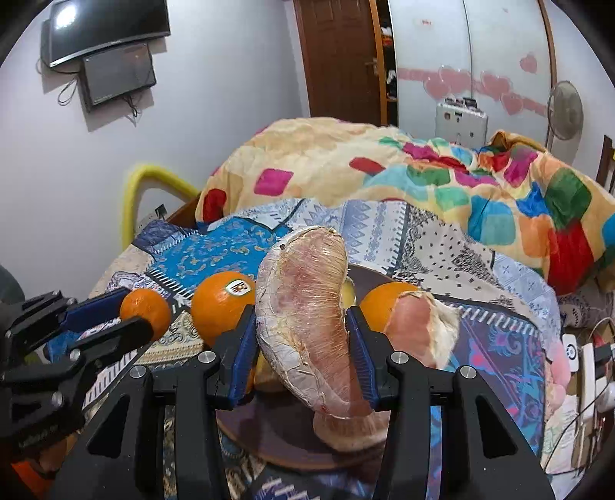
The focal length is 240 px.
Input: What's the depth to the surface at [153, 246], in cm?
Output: About 52.7 cm from the camera.
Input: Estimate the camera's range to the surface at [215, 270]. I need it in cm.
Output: Around 29.2 cm.
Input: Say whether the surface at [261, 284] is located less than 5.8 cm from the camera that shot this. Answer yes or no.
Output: No.
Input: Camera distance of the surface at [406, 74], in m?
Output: About 1.295 m from the camera.
